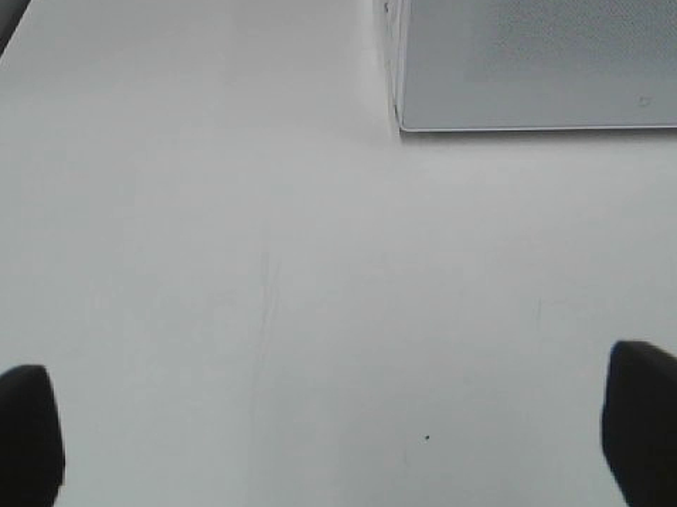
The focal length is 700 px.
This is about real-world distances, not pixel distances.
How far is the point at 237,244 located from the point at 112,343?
9.8 centimetres

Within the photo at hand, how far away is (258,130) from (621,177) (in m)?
0.26

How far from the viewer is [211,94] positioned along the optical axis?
55.4 centimetres

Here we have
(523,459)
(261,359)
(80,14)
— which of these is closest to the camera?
(523,459)

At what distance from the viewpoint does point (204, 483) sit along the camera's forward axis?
0.35 meters

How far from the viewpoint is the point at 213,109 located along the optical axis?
0.54m

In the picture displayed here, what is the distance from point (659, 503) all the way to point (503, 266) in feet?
1.08

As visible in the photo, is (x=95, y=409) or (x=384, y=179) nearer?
(x=95, y=409)

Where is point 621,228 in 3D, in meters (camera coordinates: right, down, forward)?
(0.180, -0.016, 0.448)

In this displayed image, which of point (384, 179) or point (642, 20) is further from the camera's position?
point (384, 179)

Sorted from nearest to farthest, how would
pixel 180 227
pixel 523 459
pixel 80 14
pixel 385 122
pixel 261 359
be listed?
pixel 523 459, pixel 261 359, pixel 180 227, pixel 385 122, pixel 80 14

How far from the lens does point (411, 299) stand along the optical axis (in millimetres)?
419

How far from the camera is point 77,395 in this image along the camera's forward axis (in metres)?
0.38

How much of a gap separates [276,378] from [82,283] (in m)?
0.14

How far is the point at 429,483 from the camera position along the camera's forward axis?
34.7cm

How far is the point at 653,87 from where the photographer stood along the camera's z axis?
0.47m

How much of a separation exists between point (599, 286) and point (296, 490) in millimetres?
214

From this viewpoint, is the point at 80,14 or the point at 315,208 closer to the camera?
the point at 315,208

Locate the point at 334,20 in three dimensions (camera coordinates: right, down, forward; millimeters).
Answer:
(-3, -208, 618)

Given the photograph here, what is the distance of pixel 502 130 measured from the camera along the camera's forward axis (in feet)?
1.67

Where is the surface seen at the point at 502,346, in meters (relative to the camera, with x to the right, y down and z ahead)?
(0.092, 0.052, 0.397)

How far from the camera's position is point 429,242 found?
17.61 inches

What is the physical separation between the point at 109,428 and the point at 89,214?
0.537ft
